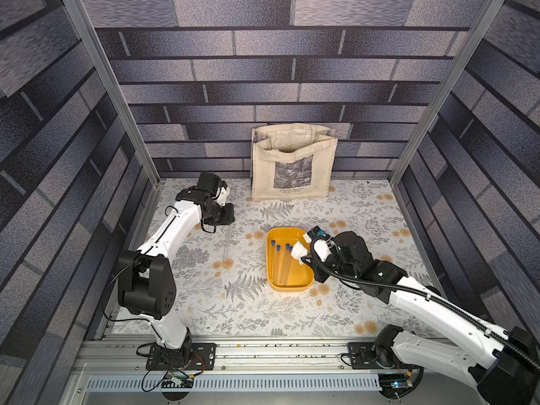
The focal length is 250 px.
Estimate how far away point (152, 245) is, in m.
0.497
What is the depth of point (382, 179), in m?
1.257
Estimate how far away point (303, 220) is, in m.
1.088
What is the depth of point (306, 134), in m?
1.065
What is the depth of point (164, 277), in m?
0.466
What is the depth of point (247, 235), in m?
1.033
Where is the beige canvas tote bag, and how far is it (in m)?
(288, 160), 0.949 m
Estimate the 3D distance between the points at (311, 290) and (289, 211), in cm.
35.8
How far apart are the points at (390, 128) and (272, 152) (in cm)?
54.5
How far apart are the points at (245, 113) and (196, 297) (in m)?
0.725
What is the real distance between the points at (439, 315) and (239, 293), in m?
0.593
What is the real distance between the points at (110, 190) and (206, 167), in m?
0.439
